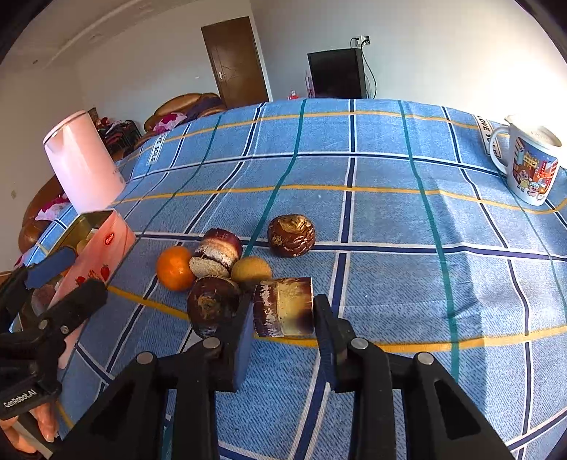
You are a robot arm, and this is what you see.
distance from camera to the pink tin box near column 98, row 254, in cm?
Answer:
18.1
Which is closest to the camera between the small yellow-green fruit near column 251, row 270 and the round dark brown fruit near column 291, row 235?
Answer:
small yellow-green fruit
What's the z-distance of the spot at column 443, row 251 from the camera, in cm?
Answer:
14.2
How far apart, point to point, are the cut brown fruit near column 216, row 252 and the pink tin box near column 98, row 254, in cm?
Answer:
15.8
